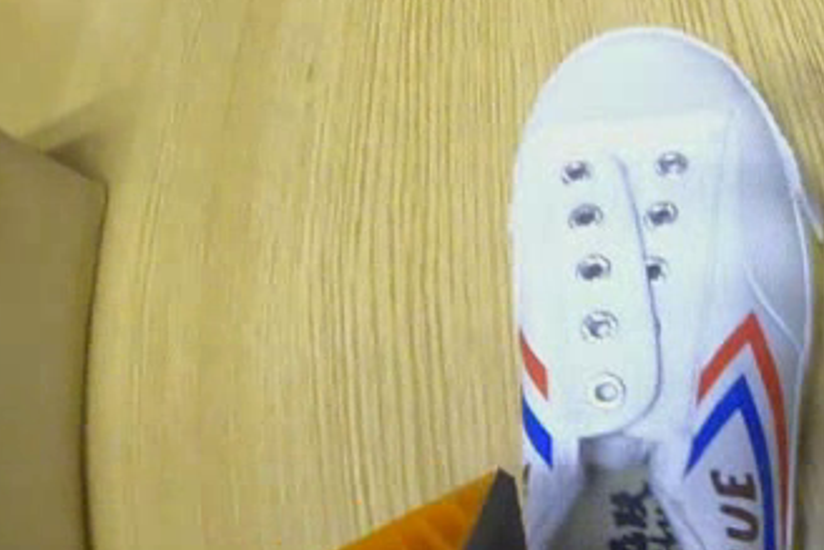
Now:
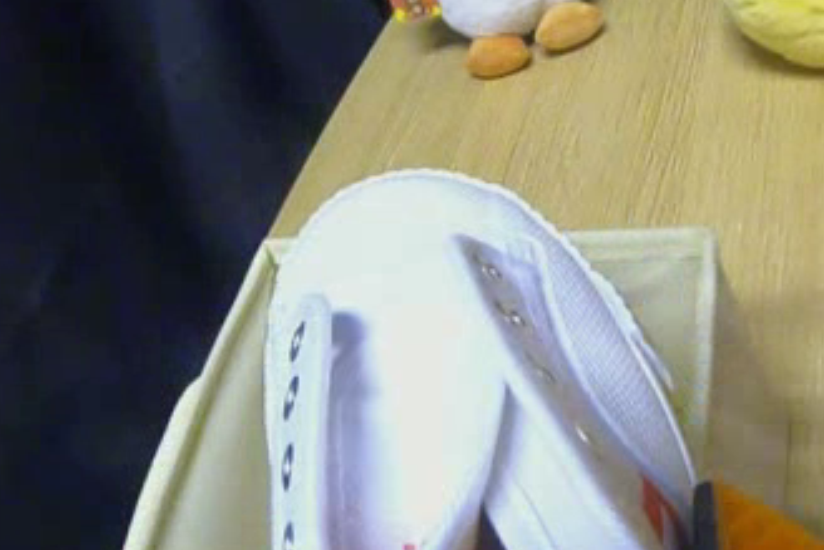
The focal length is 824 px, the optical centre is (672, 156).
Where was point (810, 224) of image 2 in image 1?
[165, 13]
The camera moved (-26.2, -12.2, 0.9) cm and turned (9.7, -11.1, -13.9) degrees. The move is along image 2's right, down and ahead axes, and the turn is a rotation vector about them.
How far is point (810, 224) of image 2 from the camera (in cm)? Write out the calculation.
In image 1: (165, 13)
Lens distortion: too large to triangulate
Depth by eye ≈ 45.6 cm
